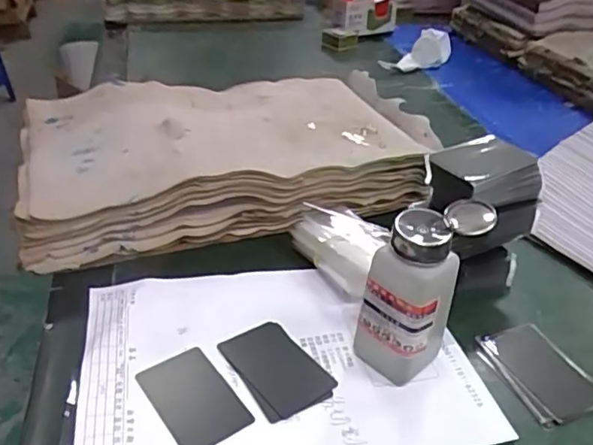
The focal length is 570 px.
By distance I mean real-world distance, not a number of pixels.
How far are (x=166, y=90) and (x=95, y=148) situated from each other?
0.531ft

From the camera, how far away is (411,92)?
100.5 centimetres

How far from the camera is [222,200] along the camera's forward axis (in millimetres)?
535

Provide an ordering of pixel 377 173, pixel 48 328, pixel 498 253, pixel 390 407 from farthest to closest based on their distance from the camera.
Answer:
pixel 377 173 → pixel 498 253 → pixel 48 328 → pixel 390 407

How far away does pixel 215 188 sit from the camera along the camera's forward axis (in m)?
0.53

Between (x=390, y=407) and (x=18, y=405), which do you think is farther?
(x=18, y=405)

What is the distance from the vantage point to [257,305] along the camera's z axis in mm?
495

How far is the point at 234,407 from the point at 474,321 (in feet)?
0.73

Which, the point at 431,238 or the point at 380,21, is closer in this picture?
the point at 431,238

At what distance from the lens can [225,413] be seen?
0.40 metres

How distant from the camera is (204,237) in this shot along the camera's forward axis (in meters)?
0.55

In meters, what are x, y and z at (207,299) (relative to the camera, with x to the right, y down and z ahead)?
(-0.077, 0.067, 0.495)

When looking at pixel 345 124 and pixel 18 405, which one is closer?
pixel 345 124

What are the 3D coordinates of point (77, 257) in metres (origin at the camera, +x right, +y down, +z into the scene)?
(-0.197, 0.031, 0.509)

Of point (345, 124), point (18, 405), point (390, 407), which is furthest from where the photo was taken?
point (18, 405)

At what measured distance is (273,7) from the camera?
130.9 cm

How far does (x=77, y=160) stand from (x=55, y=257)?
107mm

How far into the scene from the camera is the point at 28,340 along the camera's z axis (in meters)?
1.48

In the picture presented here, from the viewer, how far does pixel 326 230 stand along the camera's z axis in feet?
1.72

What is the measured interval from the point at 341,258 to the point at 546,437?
210mm

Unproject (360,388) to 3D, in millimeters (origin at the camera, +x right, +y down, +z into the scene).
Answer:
(48, 124, 422)

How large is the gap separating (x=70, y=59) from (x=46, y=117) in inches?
69.20

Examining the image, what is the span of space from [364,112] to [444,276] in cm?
36.3
